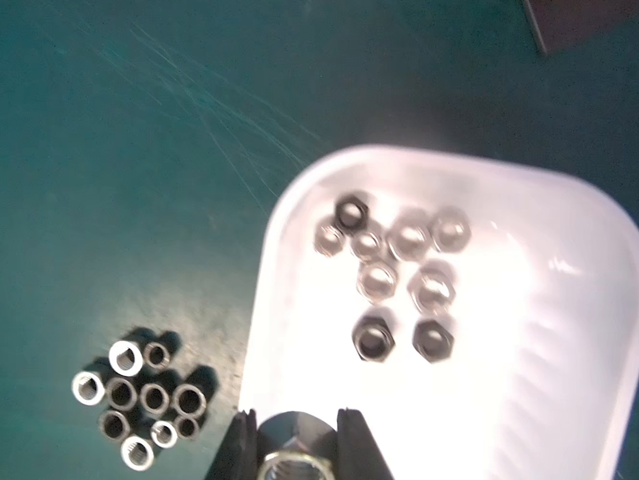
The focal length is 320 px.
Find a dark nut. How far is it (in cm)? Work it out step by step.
Pixel: (432, 341)
Endpoints: (416, 325), (448, 356)
Apparent size = sqrt((448 - 416)^2 + (356 - 325)^2) = 45 px
True size: about 2.6 cm
Distance from the camera = focal length * true size / apparent size = 320 * 2.6 / 45 = 18.5 cm
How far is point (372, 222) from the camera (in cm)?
19.6
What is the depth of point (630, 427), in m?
0.19
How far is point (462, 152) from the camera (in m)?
0.19
